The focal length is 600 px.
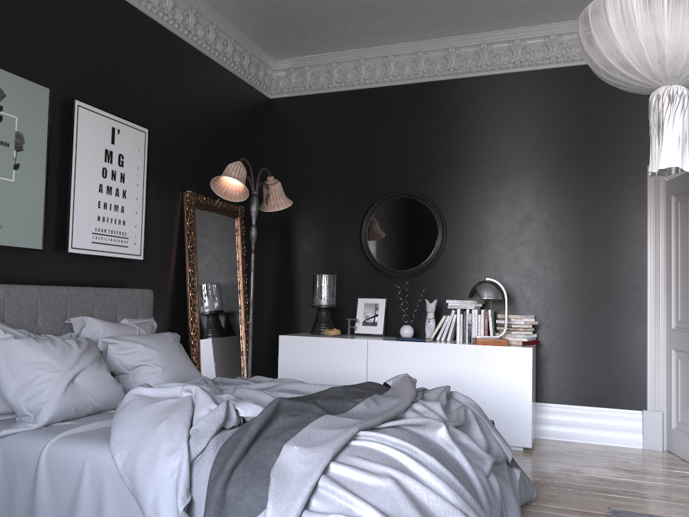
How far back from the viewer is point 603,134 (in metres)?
5.55

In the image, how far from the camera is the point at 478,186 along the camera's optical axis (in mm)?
5937

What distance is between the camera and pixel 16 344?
3.13 metres

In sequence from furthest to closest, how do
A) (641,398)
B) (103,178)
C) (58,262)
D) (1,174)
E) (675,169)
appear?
(641,398)
(103,178)
(58,262)
(1,174)
(675,169)

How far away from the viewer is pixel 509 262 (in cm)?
579

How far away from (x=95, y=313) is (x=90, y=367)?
35.0 inches

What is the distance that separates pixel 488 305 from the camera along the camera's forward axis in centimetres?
584

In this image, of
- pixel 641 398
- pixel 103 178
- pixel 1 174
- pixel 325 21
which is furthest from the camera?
pixel 325 21

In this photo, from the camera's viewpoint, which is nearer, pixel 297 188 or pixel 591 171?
pixel 591 171

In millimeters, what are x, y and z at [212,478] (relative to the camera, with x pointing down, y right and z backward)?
(802, -511, -2303)

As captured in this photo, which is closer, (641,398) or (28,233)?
(28,233)

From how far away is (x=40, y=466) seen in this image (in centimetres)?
273

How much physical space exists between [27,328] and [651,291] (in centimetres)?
495

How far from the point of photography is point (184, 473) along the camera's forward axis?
2372mm

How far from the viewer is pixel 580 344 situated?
5.52 metres

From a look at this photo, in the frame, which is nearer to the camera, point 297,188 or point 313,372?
point 313,372

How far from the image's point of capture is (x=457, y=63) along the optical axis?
6024 mm

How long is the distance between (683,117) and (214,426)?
2.46 meters

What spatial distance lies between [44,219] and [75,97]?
892 mm

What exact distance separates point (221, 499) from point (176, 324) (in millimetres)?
3200

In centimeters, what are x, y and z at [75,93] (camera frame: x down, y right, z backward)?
(-123, -187, -416)

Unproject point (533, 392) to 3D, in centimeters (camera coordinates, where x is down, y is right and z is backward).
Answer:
(106, 164, -519)

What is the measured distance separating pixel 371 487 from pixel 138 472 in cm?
99
